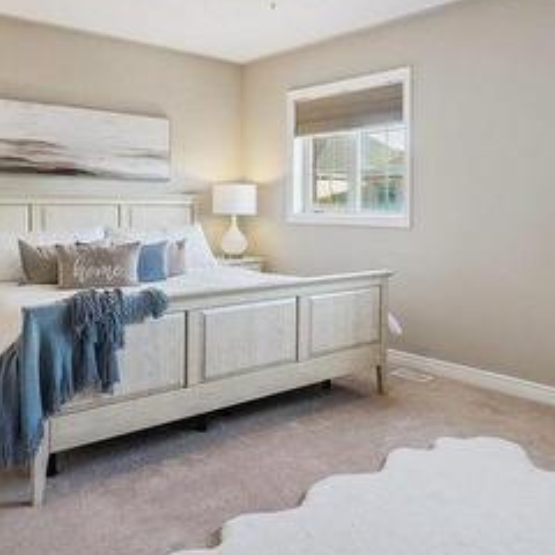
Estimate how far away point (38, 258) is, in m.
3.674
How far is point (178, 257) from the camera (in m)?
4.164
